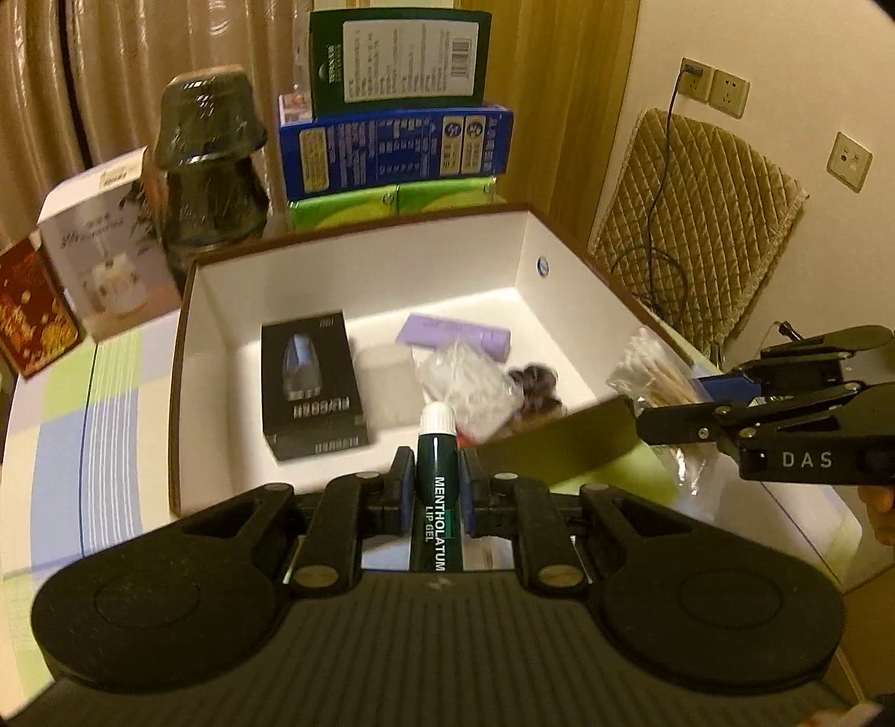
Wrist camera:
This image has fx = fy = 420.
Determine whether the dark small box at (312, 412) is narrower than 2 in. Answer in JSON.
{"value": false}
